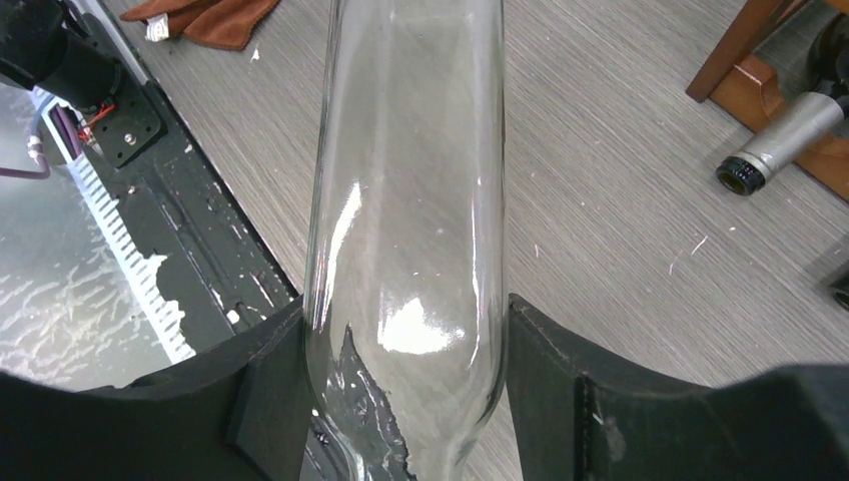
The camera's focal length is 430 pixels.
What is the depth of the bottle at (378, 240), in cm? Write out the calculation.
Real span ~ 5.0 cm
Edges: (309, 240), (504, 240)
Span in the image = 504 - 309 = 195 px
Depth = focal length * real span / span in the image = 430 * 5.0 / 195 = 11.0 cm
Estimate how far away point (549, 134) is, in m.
0.35
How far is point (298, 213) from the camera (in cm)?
38.9
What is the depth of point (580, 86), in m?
0.35
